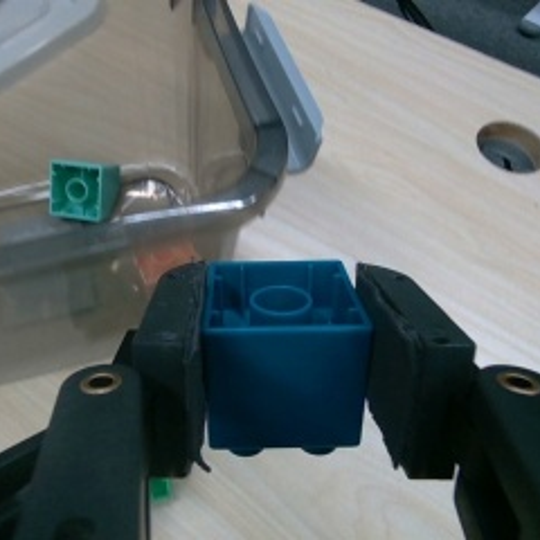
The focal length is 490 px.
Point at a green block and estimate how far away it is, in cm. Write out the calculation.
Location: (84, 183)
Edge pixels: (50, 188), (118, 194)
Apparent span = √((118 - 50)² + (194 - 188)²) = 68 px
Real span ≈ 3.9 cm
Distance from the camera = focal length × real span / apparent span = 490 × 3.9 / 68 = 28.1 cm
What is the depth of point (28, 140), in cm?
33.5
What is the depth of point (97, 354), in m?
0.246
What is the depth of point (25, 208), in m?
0.304
